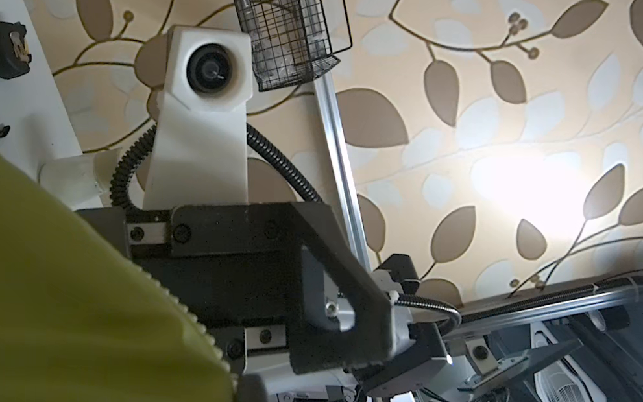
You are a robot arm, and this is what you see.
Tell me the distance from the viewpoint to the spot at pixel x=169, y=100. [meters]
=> Roughly 0.199m.
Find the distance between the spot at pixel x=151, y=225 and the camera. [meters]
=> Depth: 0.187m.
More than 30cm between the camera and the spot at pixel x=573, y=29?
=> Yes
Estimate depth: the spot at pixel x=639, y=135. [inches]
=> Roughly 32.9in from the viewpoint.
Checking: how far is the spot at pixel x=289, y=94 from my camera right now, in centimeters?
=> Its depth is about 72.2cm.
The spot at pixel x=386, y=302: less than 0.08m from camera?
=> No
